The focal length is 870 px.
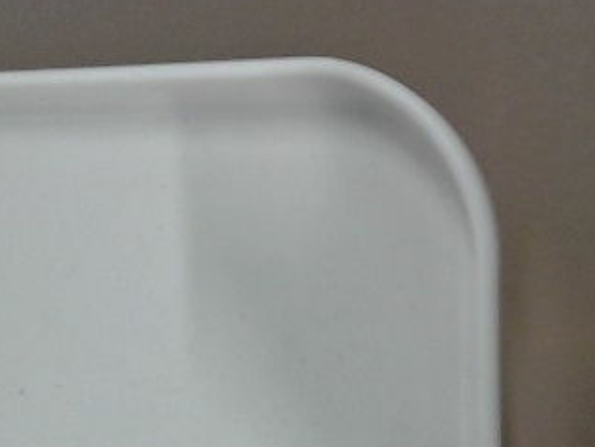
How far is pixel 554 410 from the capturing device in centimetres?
23.2

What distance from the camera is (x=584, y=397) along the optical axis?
22.7cm

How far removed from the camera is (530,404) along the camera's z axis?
0.770ft

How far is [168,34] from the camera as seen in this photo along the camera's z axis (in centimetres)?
28.4

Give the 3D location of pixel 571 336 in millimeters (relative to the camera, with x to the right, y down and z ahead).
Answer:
(73, 30, 228)

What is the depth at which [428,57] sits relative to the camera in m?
0.242

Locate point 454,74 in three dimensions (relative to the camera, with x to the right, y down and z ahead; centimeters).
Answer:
(4.4, -4.2, 23.9)

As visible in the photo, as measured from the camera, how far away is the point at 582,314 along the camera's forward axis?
0.226 meters

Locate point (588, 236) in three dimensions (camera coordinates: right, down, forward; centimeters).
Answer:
(7.7, 0.4, 22.4)

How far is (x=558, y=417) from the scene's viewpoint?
0.758 feet

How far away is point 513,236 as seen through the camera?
234mm

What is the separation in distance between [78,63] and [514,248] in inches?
6.35

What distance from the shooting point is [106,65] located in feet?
0.974
